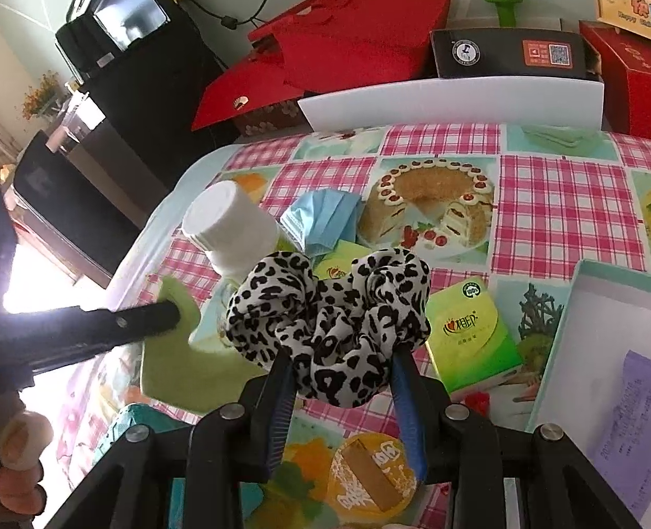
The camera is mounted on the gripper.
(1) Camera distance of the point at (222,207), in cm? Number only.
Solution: 19.6
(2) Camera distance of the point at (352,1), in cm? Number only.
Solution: 37.6
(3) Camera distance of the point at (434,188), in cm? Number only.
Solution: 26.2
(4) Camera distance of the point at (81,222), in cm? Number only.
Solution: 56.8
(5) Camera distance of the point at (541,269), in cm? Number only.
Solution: 18.2
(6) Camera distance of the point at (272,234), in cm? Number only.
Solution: 22.4
